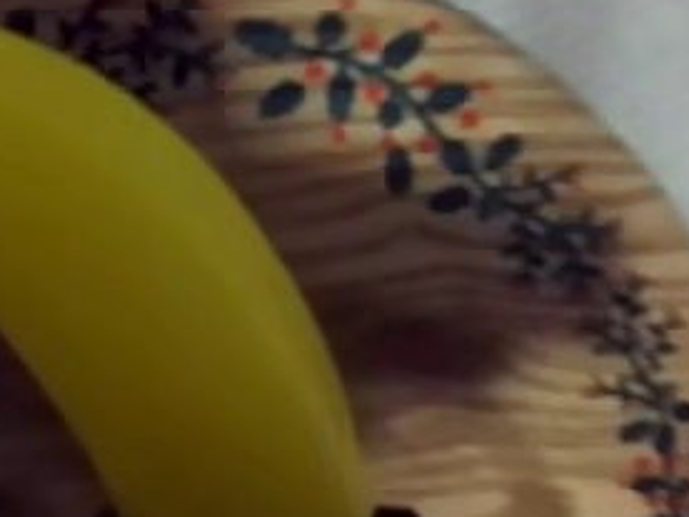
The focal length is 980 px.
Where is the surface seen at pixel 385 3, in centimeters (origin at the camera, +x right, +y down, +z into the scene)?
(0.7, -4.0, 14.9)

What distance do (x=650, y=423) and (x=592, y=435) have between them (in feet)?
0.041

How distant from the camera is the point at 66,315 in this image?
0.320 ft

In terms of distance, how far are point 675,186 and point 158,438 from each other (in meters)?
0.123

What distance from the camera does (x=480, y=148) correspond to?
0.160 m

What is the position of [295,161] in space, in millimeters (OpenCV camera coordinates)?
(-8, -15, 154)

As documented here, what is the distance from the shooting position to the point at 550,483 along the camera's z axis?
18.5 cm

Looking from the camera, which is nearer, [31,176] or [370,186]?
[31,176]

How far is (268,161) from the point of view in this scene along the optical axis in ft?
0.501

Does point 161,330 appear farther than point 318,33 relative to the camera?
No

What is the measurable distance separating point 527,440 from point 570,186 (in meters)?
0.050

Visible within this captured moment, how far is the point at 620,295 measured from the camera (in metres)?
0.174

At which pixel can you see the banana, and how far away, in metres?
(123, 325), 0.098 metres

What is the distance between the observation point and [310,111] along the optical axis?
0.151m

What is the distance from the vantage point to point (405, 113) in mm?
155

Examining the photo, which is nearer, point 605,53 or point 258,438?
point 258,438

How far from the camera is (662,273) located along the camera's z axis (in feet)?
0.573

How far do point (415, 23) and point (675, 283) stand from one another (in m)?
0.070
